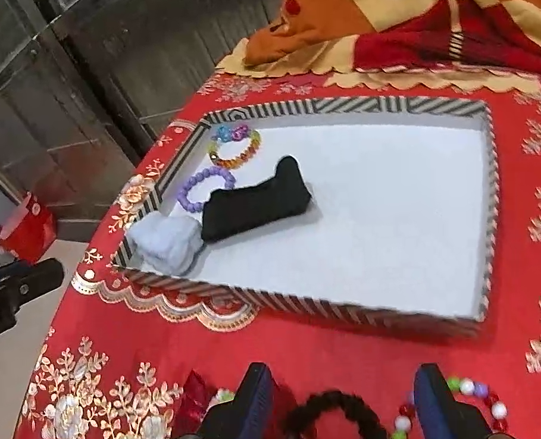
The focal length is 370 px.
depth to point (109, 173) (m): 1.503
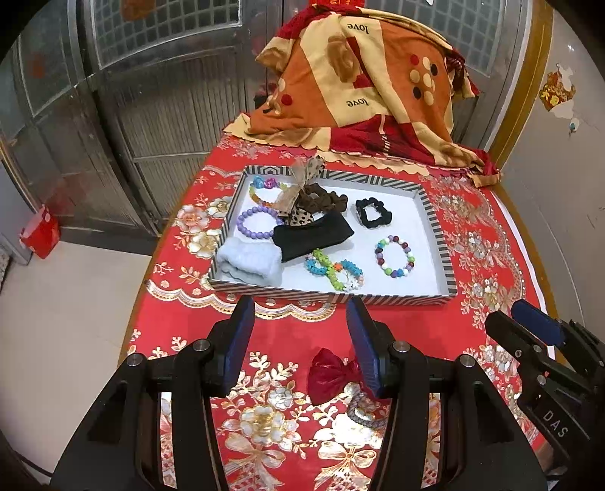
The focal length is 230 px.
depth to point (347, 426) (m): 0.201
